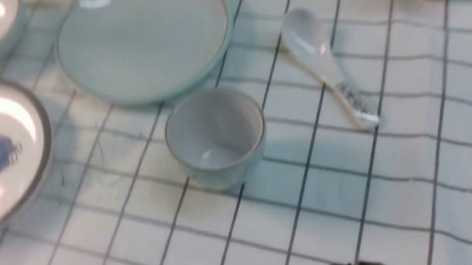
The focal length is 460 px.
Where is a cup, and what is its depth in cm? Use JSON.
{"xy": [215, 129], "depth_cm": 37.6}
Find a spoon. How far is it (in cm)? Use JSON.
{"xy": [304, 39], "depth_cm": 42.7}
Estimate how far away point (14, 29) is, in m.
0.493
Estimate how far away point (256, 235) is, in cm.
37.0
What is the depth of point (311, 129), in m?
0.400
